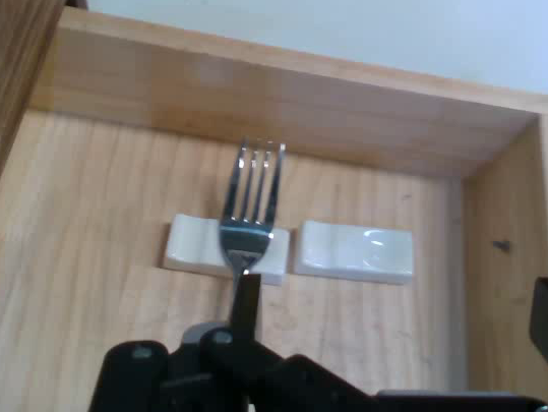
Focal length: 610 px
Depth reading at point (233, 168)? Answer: around 387 millimeters
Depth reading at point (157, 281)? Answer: around 379 millimeters
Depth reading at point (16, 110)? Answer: around 298 millimeters
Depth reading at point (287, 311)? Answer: around 383 millimeters
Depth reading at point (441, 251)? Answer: around 416 millimeters
